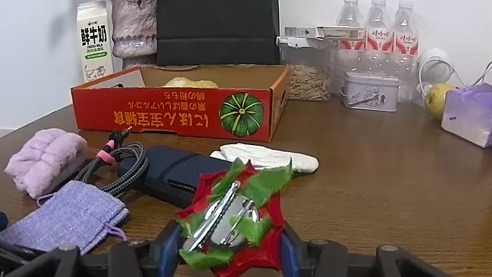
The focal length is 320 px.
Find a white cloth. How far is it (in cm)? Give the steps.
Location: (264, 157)
Edge pixels: (219, 149), (316, 168)
Size in pixels = sqrt((316 - 219)^2 + (168 - 149)^2) = 99 px
Physical size: about 10.6 cm
Depth = focal length * physical size / size in pixels = 320 * 10.6 / 99 = 34.3 cm
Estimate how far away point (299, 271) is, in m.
0.092
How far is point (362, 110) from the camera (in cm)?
55.1
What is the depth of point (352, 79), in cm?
55.0
